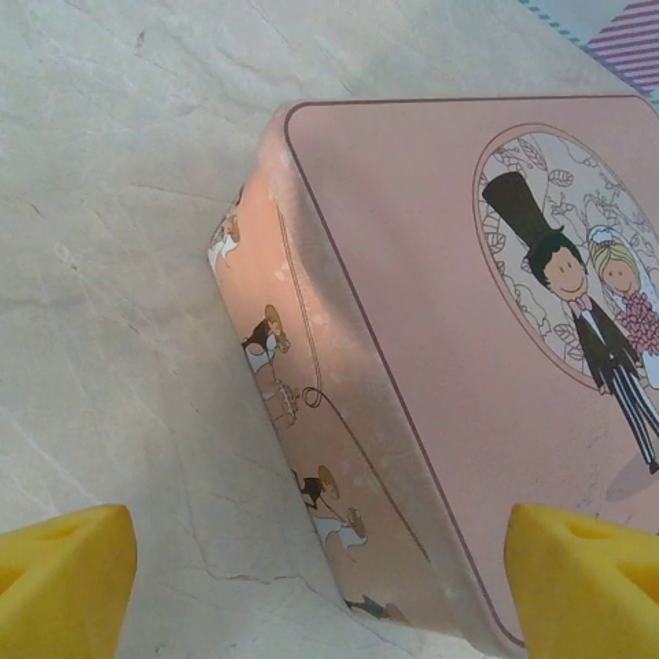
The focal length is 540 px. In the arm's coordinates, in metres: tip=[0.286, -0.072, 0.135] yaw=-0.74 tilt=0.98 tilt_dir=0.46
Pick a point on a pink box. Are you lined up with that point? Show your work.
Pink box: at (493, 298)
Where the gripper would land if lowered vertically: (160, 556)
Offset right in the picture ≈ 0.083 m
Offset up in the picture ≈ 0.078 m
Picture right, in the arm's axes = (cos(yaw), sin(yaw)) = (cos(-0.74), sin(-0.74)) = (0.738, -0.674)
Picture up, in the arm's axes = (-sin(yaw), cos(yaw)) = (0.674, 0.738)
Move = offset right × picture right + offset up × picture up = 0.083 × (0.738, -0.674) + 0.078 × (0.674, 0.738) = (0.114, 0.002) m
Target = tip + move = (0.286, -0.072) + (0.114, 0.002) = (0.400, -0.070) m
Distance to move = √(0.114² + 0.002²) = 0.114 m
Lined up (within 0.02 m)? 0.114 ≥ 0.02, so no
